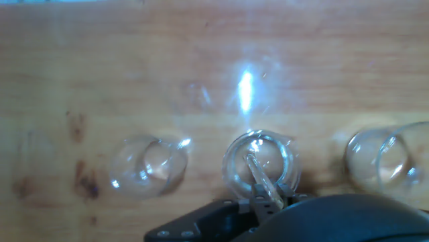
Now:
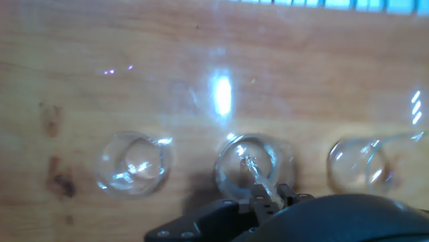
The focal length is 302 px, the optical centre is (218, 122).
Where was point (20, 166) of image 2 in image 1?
[49, 170]
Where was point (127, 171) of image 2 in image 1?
[145, 172]
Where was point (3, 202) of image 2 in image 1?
[36, 204]
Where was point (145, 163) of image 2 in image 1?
[163, 164]
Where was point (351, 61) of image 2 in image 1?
[365, 50]
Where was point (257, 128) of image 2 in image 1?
[269, 124]
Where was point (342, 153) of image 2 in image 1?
[359, 146]
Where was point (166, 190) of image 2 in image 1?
[183, 189]
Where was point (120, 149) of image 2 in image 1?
[138, 151]
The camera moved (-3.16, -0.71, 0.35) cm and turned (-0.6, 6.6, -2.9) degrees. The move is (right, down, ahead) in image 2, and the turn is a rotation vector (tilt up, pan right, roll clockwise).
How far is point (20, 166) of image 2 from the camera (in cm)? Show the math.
Match in image 1: (49, 170)
Lens distortion: small
Without the rotation = (49, 170) rotated by (0.6, -6.6, 2.9) degrees = (-2, 160)
Disparity in x = -2 − 20 = -22 px
Pixels from centre = -2 − 218 = -220 px
Depth = (focal length × move right − pixels from centre × move ahead) ÷ disparity = (302 × (-3.16) − (-220) × 0.35) ÷ (-22) = (-954.32 − (-77)) ÷ (-22) = -877.32 ÷ (-22) = 39.9 cm
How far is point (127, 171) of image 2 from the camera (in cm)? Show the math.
Match in image 1: (145, 172)
Lens distortion: small
Without the rotation = (145, 172) rotated by (0.6, -6.6, 2.9) degrees = (105, 166)
Disparity in x = 105 − 127 = -22 px
Pixels from centre = 105 − 218 = -113 px
Depth = (focal length × move right − pixels from centre × move ahead) ÷ disparity = (302 × (-3.16) − (-113) × 0.35) ÷ (-22) = (-954.32 − (-39.55)) ÷ (-22) = -914.77 ÷ (-22) = 41.6 cm
